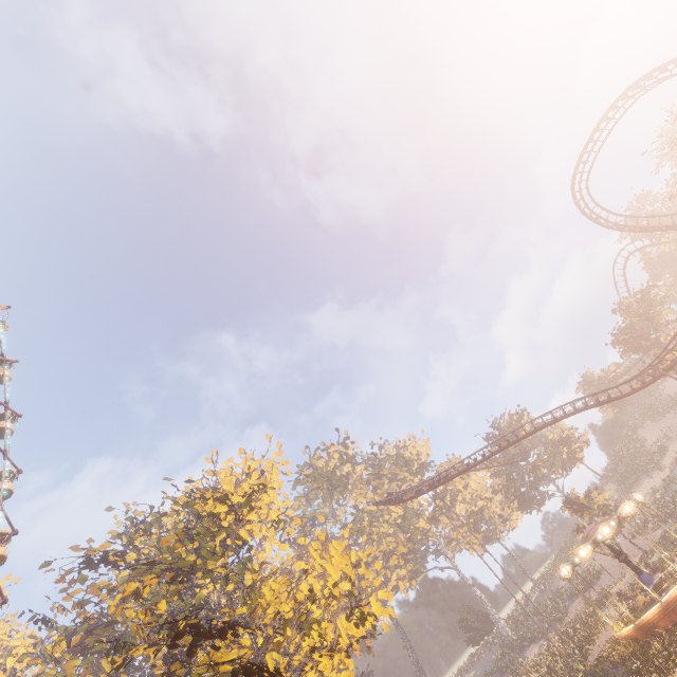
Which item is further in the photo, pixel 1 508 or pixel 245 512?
pixel 1 508

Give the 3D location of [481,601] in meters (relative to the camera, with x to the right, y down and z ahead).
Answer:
(21.29, 39.05, 50.28)

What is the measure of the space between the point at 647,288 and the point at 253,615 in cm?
5230

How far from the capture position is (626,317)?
136 feet

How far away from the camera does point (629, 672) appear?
16781 millimetres

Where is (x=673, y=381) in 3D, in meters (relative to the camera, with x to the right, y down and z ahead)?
(63.30, 8.10, 64.00)

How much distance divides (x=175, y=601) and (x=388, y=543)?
139ft

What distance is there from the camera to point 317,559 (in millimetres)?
15609

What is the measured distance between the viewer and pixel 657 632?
1833 centimetres

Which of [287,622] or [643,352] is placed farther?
[643,352]

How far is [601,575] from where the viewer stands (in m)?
38.1

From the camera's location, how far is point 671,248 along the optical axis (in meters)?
66.1

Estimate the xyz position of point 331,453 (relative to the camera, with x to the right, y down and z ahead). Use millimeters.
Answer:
(-1360, 22696, 66938)

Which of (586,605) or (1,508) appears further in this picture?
(586,605)

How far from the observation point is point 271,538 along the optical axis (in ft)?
52.2

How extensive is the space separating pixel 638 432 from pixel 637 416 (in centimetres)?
452

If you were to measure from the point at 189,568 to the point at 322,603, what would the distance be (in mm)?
7142

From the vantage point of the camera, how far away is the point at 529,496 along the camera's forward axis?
170 feet

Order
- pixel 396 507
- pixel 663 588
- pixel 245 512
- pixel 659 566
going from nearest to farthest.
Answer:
pixel 245 512, pixel 663 588, pixel 659 566, pixel 396 507

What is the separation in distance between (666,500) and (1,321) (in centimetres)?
7311

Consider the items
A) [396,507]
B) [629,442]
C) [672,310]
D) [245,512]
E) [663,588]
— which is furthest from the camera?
[629,442]

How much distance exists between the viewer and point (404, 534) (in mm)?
57281

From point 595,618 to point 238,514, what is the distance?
32.6m
